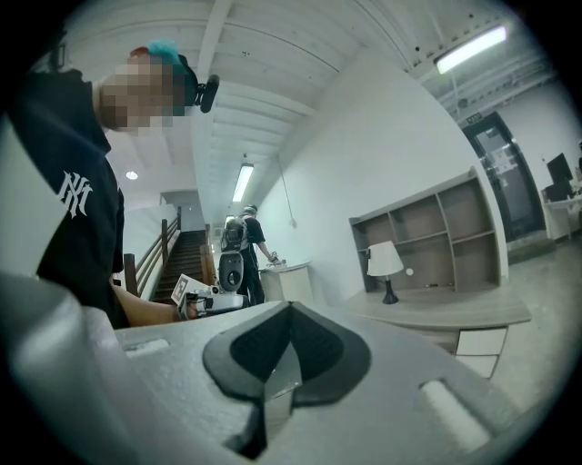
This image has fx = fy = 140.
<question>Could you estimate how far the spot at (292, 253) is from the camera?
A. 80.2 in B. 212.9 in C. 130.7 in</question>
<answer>A</answer>
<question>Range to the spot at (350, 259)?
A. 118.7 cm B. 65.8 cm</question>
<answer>A</answer>
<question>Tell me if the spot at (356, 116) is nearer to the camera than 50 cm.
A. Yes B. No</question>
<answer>B</answer>
